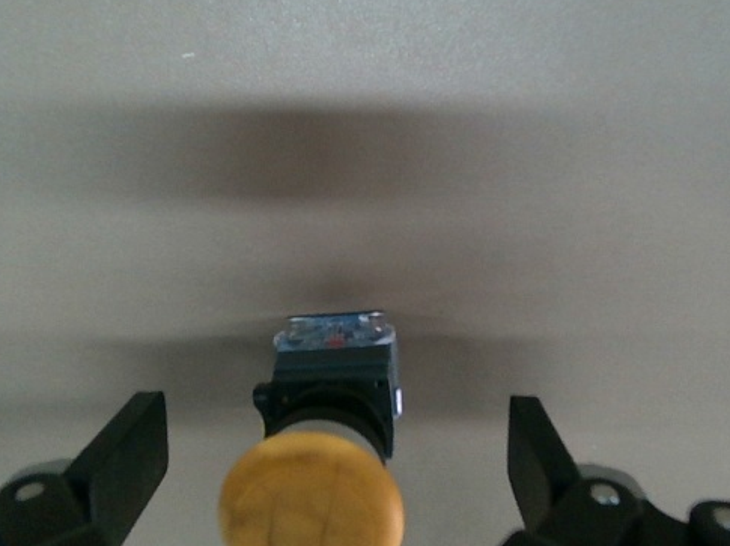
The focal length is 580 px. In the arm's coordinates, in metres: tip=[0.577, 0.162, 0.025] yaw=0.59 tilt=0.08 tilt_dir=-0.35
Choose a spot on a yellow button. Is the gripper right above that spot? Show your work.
Yellow button: at (306, 494)
Spot straight below the gripper: (343, 411)
Gap right in the image: about -0.006 m
Gap up in the image: about 0.009 m (measured in the arm's xy plane; from this camera angle, the point appears below the landing spot)
Image right, in the arm's axes = (cos(yaw), sin(yaw)) = (cos(0.59), sin(0.59)) = (0.831, 0.556)
Image up, in the arm's axes = (-sin(yaw), cos(yaw)) = (-0.556, 0.831)
Move = gap right * image right + gap up * image up = -0.006 * (0.831, 0.556) + 0.009 * (-0.556, 0.831) = (-0.010, 0.004) m
Goal = tip + move = (0.577, 0.162) + (-0.010, 0.004) = (0.567, 0.166) m
Distance to move = sqrt((-0.010)^2 + 0.004^2) = 0.011 m
Lined up (within 0.02 m)? 0.011 < 0.02, so yes
